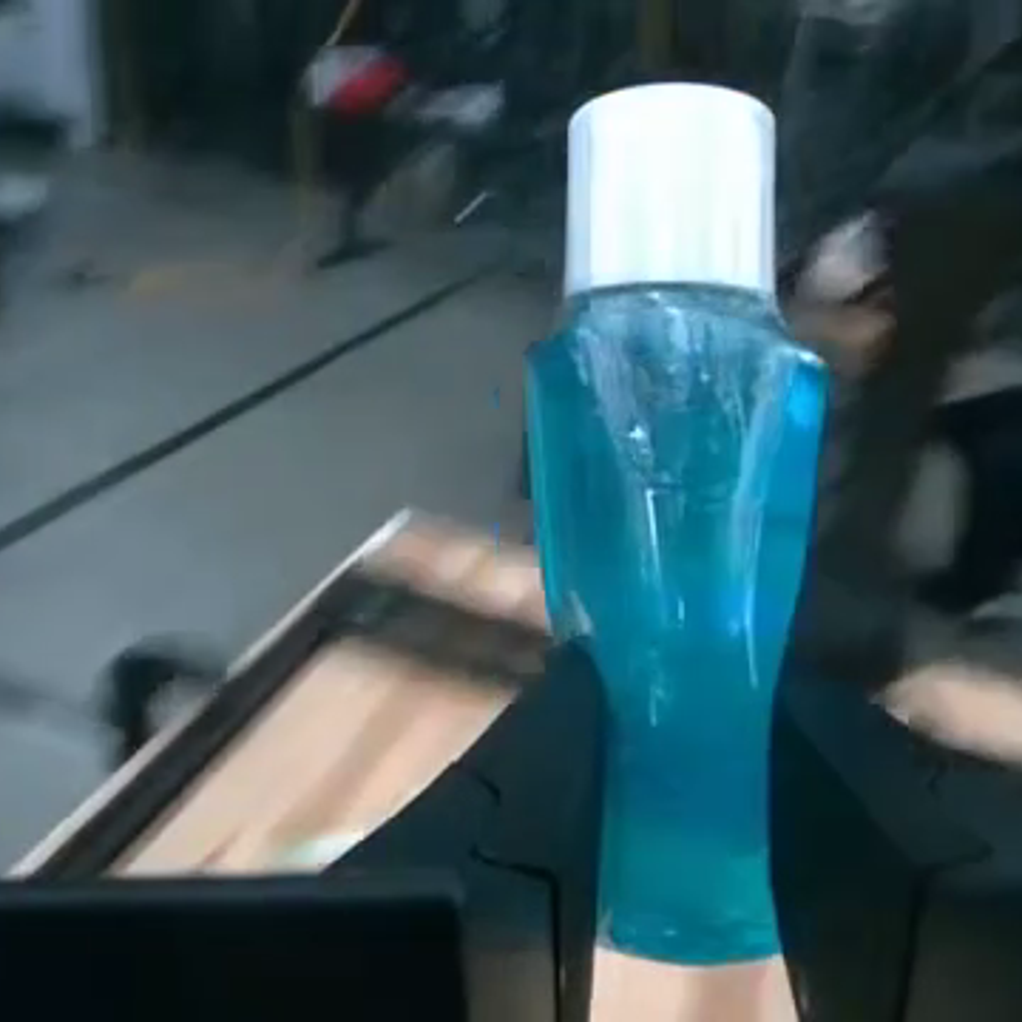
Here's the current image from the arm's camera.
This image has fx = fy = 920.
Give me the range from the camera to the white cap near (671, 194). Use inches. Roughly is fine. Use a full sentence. The white cap near (671, 194) appears at a camera distance of 4 inches.
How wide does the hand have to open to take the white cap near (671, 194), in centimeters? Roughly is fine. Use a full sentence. Width-wise, the white cap near (671, 194) comes in at 2 centimeters.
